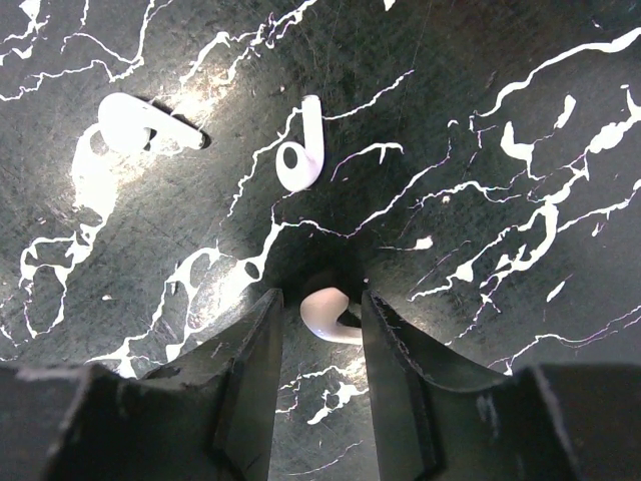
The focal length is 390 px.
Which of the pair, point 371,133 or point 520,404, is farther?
point 371,133

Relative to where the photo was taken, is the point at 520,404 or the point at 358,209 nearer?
the point at 520,404

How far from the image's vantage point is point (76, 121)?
0.433 ft

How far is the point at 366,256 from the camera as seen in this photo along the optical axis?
0.492 ft

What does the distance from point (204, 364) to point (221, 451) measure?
0.021 m

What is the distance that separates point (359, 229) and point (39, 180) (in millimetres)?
115

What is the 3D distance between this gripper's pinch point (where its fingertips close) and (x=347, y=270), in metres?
0.014

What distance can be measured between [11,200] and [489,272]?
179mm

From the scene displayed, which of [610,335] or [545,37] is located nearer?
[545,37]

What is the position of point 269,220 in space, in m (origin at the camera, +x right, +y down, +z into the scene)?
(-0.020, -0.009, 0.145)

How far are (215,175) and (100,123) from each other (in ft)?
0.128

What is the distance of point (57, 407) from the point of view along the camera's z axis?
3.2 centimetres

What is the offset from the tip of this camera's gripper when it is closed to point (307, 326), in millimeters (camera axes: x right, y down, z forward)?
(-5, 13, 6)

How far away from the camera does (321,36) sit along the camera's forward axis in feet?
0.422

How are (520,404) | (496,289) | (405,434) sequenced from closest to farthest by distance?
1. (520,404)
2. (405,434)
3. (496,289)

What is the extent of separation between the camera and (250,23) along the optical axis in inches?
4.99

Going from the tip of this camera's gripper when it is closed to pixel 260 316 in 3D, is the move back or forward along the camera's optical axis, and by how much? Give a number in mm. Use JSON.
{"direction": "back", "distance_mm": 37}

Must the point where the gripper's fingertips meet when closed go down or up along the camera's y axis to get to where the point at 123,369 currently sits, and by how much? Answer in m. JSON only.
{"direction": "down", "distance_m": 0.031}

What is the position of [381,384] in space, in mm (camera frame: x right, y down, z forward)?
(14, 33, 93)

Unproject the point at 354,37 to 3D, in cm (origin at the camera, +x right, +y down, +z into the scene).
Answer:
(1.0, -6.9, 12.9)

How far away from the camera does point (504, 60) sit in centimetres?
13.3

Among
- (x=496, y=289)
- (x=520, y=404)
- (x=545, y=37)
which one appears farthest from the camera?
(x=496, y=289)

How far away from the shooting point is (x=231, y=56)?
0.129 m

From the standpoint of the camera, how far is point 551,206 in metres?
0.148

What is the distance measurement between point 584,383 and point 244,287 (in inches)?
5.09

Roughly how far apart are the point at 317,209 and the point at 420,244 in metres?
0.041

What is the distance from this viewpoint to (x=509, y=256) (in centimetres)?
15.3
